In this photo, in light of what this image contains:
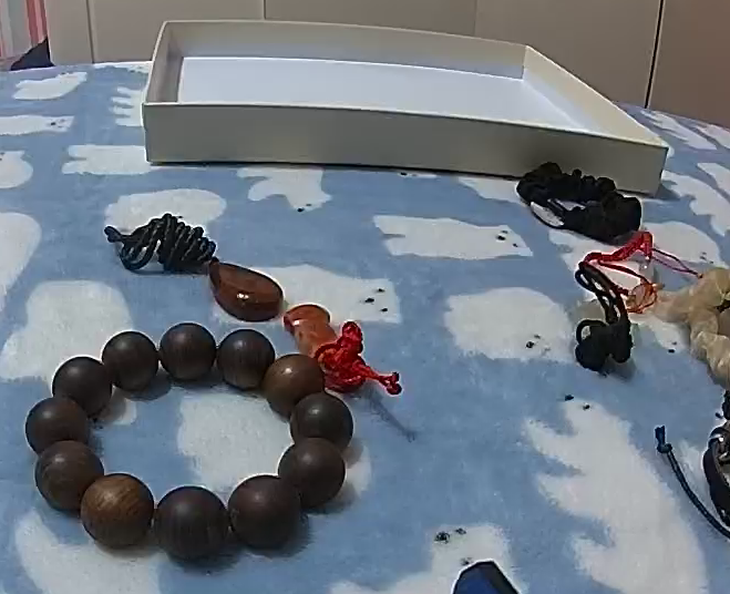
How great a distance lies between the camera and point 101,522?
15.4cm

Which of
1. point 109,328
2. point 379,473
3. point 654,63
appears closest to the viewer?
point 379,473

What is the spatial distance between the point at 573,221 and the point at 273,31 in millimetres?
323

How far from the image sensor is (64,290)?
25.1cm

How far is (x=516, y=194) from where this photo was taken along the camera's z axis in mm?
390

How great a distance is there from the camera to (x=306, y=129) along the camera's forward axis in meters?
0.37

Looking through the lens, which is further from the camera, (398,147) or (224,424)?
(398,147)

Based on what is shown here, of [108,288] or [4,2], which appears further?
[4,2]

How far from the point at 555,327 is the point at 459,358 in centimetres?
5.5

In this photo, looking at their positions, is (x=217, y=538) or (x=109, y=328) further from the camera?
(x=109, y=328)

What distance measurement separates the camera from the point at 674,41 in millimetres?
1281

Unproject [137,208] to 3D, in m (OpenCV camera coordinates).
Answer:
(-0.108, -0.044, 0.317)

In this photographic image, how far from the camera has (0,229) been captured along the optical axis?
11.25 inches

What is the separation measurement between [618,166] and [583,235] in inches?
3.32

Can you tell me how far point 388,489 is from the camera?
19.4 centimetres

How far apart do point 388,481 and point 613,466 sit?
8.0cm

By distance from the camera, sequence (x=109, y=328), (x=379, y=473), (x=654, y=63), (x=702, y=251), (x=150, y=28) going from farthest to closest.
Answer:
(x=654, y=63), (x=150, y=28), (x=702, y=251), (x=109, y=328), (x=379, y=473)

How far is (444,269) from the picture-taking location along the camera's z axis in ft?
1.00

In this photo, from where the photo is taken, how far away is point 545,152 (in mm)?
400

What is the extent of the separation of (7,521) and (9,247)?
155 millimetres

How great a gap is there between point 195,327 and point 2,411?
70 mm

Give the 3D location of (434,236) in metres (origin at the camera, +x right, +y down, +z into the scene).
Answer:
(0.034, -0.029, 0.330)

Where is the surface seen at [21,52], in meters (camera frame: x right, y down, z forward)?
(-0.880, -0.697, 1.611)
